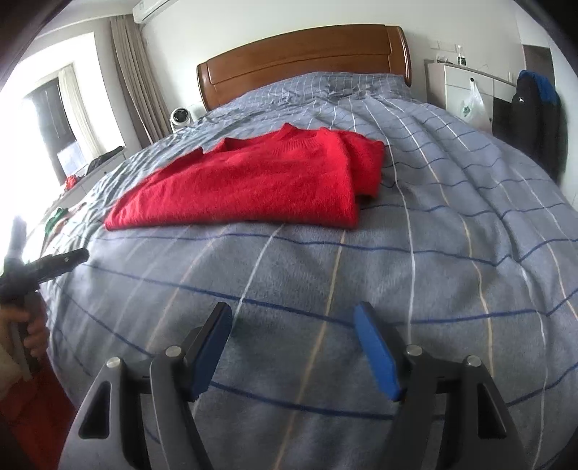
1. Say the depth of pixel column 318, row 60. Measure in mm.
About 1216 millimetres from the camera.
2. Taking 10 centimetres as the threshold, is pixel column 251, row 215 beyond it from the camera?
Yep.
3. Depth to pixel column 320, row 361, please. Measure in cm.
9.5 centimetres or so.
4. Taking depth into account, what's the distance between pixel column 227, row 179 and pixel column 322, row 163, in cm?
10.1 centimetres
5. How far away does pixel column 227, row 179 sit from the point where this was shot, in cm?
Looks like 21.1 centimetres.
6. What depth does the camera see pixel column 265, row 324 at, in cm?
Approximately 11.2 centimetres.
